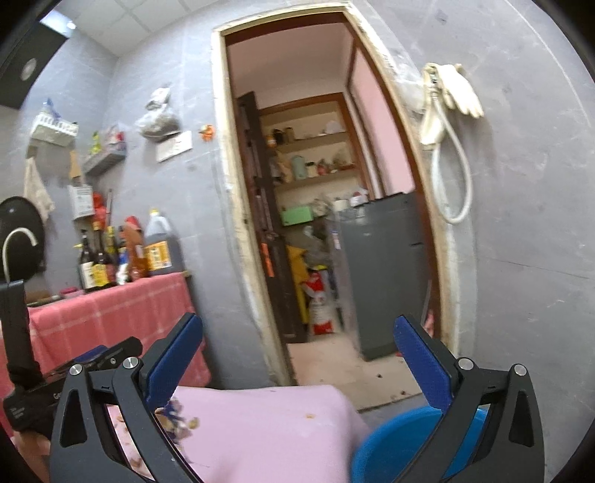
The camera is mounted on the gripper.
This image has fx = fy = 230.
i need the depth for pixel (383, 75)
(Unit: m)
Roughly 0.712 meters from the viewpoint.
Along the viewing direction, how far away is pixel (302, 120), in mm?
Close to 2053 millimeters.
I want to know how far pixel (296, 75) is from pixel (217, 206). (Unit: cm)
It comes to 184.9 centimeters.
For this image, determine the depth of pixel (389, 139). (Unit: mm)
1333 millimeters, roughly.
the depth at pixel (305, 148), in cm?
The depth is 204.8 centimeters.
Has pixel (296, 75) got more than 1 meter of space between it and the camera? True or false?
true
